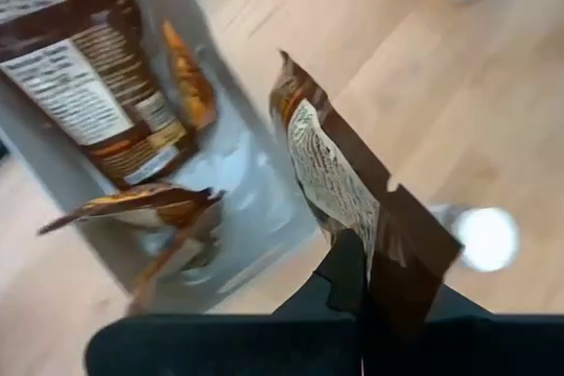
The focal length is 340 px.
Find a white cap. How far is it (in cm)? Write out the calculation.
Position in the image: (485, 229)
Opposite edges: (479, 209), (498, 268)
Size in the image = √((498 − 479)² + (268 − 209)²) = 62 px
Real size ≈ 4.3 cm
Distance = focal length × real size ÷ size in the image = 340 × 4.3 ÷ 62 = 23.6 cm
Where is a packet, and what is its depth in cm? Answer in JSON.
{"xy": [67, 55], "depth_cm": 19.9}
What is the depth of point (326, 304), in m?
0.06
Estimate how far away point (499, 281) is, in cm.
36.1
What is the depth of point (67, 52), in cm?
19.8
